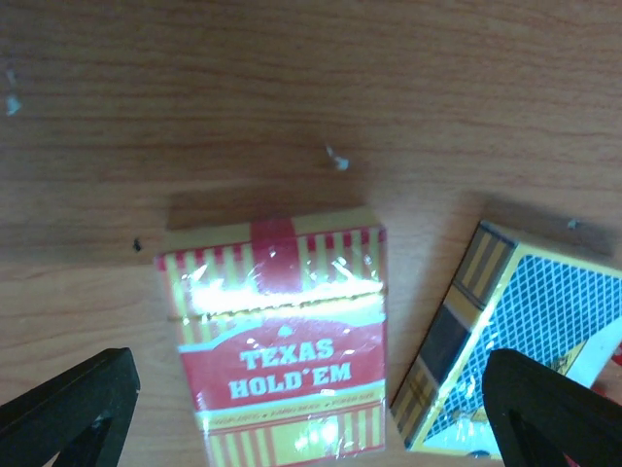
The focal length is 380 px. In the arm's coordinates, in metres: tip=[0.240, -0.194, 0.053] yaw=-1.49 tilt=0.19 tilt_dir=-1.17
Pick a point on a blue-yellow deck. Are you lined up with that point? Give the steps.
Blue-yellow deck: at (525, 331)
Spot straight below the gripper: (297, 324)
Offset right in the picture ≈ 0.080 m
Offset up in the picture ≈ -0.013 m
Picture right, in the arm's axes = (cos(yaw), sin(yaw)) = (cos(-1.49), sin(-1.49)) = (0.081, -0.997)
Picture up, in the arm's axes = (-sin(yaw), cos(yaw)) = (0.997, 0.081)
Move = offset right × picture right + offset up × picture up = 0.080 × (0.081, -0.997) + (-0.013) × (0.997, 0.081) = (-0.006, -0.081) m
New position = tip + move = (0.240, -0.194) + (-0.006, -0.081) = (0.234, -0.275) m
Distance to move = √((-0.006)² + (-0.081)²) = 0.081 m
Lined up (within 0.02 m)? 0.081 ≥ 0.02, so no
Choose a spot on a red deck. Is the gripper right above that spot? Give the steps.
Red deck: at (287, 360)
Spot straight below the gripper: (297, 324)
Offset right in the picture ≈ -0.003 m
Offset up in the picture ≈ -0.013 m
Picture right, in the arm's axes = (cos(yaw), sin(yaw)) = (cos(-1.49), sin(-1.49)) = (0.081, -0.997)
Picture up, in the arm's axes = (-sin(yaw), cos(yaw)) = (0.997, 0.081)
Move = offset right × picture right + offset up × picture up = -0.003 × (0.081, -0.997) + (-0.013) × (0.997, 0.081) = (-0.013, 0.002) m
New position = tip + move = (0.240, -0.194) + (-0.013, 0.002) = (0.227, -0.192) m
Distance to move = √((-0.013)² + 0.002²) = 0.013 m
Lined up (within 0.02 m)? 0.013 < 0.02, so yes
